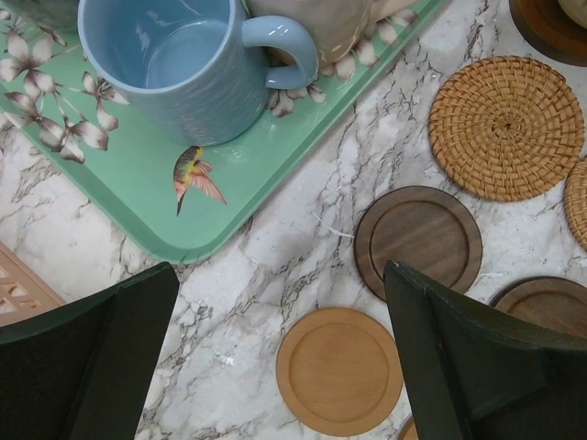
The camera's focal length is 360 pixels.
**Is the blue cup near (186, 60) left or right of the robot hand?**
The blue cup near (186, 60)? left.

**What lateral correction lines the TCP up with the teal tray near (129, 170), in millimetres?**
Looks like 123 millimetres to the left.

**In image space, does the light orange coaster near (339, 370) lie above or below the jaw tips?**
In the 2D image, the light orange coaster near (339, 370) is below the jaw tips.

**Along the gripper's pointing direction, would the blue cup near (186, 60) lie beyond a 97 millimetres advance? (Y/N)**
Y

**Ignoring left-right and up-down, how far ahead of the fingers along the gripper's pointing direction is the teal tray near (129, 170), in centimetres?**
Looks like 13.4 centimetres.

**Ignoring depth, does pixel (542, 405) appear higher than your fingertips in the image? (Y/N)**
N.

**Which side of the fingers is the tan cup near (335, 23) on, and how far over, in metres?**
Roughly 0.031 metres to the right for the tan cup near (335, 23).

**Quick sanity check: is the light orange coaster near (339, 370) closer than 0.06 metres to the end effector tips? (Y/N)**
N

